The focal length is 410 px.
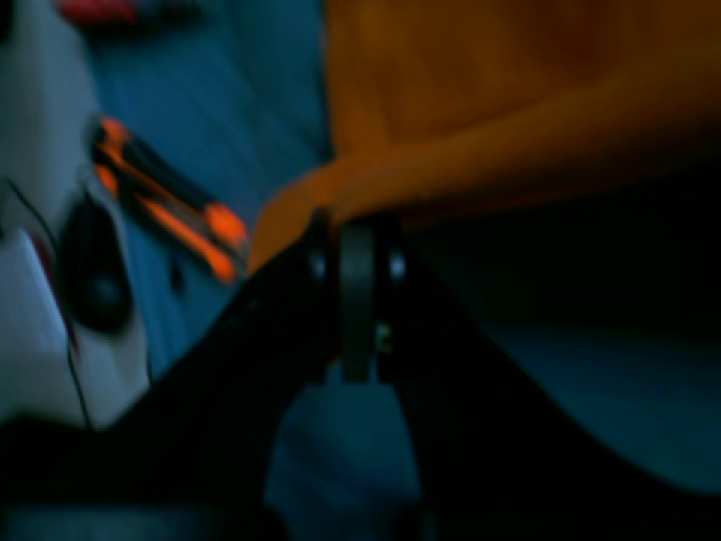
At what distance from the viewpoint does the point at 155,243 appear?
0.870 feet

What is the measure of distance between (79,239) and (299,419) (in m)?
0.215

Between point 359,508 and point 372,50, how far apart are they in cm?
19.8

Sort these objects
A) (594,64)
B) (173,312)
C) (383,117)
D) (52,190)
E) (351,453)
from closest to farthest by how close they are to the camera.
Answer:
1. (594,64)
2. (383,117)
3. (351,453)
4. (173,312)
5. (52,190)

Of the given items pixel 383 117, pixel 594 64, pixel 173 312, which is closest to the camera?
pixel 594 64

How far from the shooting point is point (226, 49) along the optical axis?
0.647 ft

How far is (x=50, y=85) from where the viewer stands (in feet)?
1.084

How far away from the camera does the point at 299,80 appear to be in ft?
0.568

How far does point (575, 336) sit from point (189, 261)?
0.212 meters

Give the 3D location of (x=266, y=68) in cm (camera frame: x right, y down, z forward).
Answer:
(-4.2, -9.1, 18.3)

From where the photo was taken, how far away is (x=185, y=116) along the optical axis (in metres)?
0.226

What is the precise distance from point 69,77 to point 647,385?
1.320 feet

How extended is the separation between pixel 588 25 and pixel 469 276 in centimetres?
7.9

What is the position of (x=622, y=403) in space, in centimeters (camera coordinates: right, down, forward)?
(7.8, 4.0, 12.2)

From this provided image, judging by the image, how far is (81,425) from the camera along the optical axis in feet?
1.337

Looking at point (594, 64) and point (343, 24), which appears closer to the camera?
point (594, 64)

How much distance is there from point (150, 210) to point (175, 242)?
23 mm

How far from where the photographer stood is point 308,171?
0.586 feet

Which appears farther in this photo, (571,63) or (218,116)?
(218,116)

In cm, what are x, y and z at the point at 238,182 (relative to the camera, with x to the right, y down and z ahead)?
(-6.3, -4.5, 21.0)

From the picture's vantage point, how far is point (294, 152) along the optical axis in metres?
0.182

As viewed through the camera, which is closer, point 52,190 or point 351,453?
point 351,453

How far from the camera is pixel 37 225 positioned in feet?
1.328
